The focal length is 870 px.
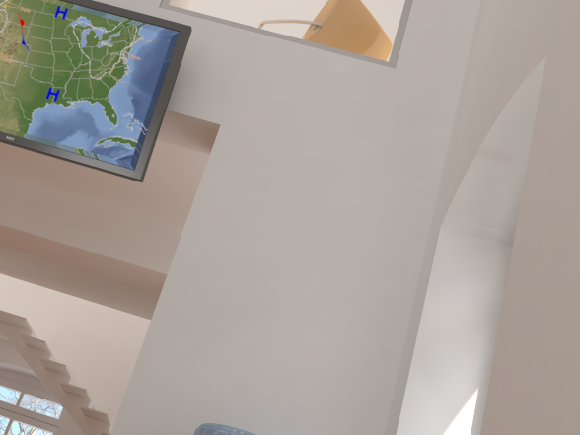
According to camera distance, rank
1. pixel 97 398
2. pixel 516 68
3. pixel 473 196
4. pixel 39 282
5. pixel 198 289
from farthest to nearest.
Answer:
1. pixel 97 398
2. pixel 39 282
3. pixel 198 289
4. pixel 473 196
5. pixel 516 68

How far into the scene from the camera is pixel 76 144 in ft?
13.7

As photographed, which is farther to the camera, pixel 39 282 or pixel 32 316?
pixel 32 316

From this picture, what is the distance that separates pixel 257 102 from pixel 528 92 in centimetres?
172

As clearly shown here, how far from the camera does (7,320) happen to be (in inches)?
374

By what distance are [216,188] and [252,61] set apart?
767 mm

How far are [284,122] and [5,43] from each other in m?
1.46

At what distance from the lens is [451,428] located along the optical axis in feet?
11.7

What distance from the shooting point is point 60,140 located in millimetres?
4185

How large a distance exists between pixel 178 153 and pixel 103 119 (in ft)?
4.88

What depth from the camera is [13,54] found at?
4.25 m

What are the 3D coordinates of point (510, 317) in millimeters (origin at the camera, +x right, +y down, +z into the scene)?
(553, 250, 2280)

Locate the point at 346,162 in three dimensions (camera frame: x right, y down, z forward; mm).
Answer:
(278, -274, 4370)

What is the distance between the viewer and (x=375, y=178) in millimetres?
4347

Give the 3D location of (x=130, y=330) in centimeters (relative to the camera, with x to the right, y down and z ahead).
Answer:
(-192, 137, 1046)

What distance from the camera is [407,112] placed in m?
4.52

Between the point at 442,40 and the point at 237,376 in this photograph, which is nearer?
the point at 237,376

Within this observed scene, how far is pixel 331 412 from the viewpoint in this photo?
385 centimetres

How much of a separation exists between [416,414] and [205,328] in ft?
3.27

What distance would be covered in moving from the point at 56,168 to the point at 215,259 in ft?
9.08

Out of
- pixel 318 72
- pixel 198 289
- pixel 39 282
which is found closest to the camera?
pixel 198 289

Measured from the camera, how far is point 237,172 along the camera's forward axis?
4.29m
